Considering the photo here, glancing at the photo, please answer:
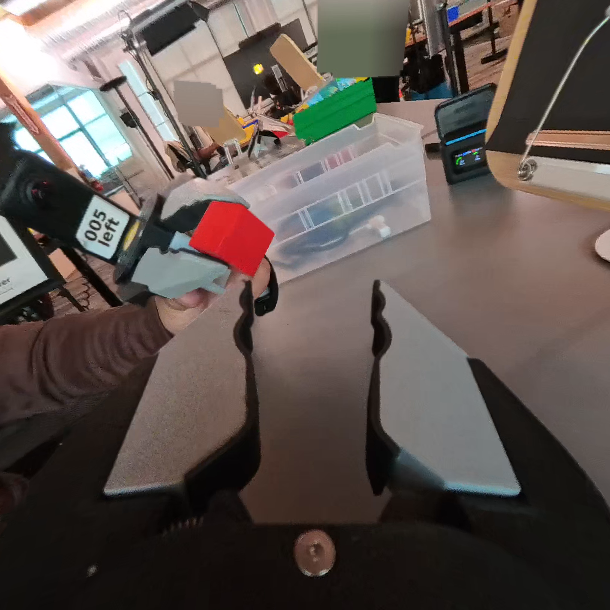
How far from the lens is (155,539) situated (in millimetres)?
51

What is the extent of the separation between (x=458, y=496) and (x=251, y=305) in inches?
3.49

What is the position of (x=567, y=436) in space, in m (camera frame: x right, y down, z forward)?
(0.131, 0.066, 0.166)

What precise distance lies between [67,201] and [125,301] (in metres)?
0.086

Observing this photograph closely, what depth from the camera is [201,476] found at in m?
0.064

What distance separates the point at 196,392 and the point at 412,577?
0.056m

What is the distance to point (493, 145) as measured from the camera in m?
0.247

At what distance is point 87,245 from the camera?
0.261 meters

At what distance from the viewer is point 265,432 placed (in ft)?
0.825

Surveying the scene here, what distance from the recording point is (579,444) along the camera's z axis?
16.1 centimetres

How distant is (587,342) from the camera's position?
20.1 centimetres

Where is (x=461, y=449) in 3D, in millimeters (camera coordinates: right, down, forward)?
(31, 29, 67)

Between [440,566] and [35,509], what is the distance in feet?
0.215

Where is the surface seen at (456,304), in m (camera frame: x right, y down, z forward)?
(0.123, 0.000, 0.275)

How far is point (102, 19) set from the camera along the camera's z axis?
16.676 feet

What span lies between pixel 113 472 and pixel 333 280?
338 millimetres

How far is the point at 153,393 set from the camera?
81 millimetres
